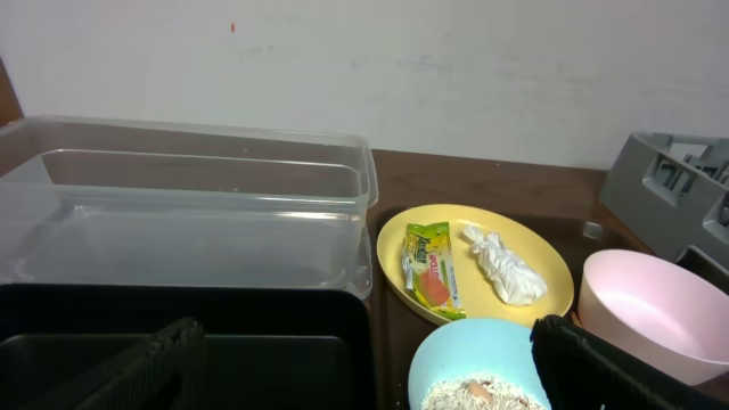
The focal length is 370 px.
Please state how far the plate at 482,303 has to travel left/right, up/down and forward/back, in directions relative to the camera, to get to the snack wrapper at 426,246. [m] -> 0.042 m left / 0.045 m up / 0.050 m forward
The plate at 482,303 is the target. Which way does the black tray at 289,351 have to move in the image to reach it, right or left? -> Right
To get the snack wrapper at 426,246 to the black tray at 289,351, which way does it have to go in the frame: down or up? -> Down
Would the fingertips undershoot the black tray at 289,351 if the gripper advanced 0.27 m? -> No
